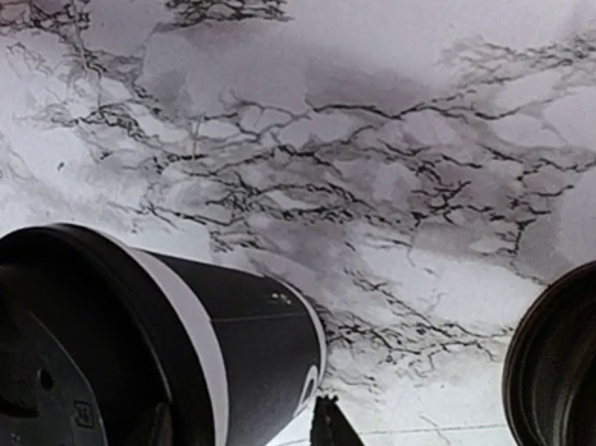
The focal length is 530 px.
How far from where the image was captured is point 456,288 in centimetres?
19.8

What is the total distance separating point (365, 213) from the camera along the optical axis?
21.1 centimetres

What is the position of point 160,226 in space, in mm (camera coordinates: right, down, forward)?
(-64, 2, 241)

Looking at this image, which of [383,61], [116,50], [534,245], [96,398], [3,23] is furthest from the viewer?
[3,23]

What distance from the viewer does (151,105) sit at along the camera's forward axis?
0.812ft

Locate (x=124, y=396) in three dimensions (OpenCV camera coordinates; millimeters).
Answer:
(-33, 34, 95)

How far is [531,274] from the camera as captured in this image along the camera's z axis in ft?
0.620

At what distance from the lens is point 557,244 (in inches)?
7.33

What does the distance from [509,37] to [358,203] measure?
93 millimetres

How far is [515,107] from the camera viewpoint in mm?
194

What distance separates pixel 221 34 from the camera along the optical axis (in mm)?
238

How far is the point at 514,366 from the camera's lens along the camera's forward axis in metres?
0.181

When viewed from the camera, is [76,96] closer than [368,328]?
No

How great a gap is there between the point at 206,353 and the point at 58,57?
0.234 m

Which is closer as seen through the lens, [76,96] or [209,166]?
[209,166]

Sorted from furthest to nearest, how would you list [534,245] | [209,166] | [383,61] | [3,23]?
[3,23] > [209,166] > [383,61] > [534,245]

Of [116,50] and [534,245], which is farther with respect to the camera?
[116,50]

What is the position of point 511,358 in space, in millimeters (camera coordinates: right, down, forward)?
(81, 52, 184)

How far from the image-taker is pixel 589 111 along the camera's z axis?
18.5cm

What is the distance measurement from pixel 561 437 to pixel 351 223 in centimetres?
11.5

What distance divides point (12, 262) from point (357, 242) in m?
0.133

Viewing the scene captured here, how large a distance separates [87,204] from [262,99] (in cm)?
10.7

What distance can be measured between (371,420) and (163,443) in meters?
0.136
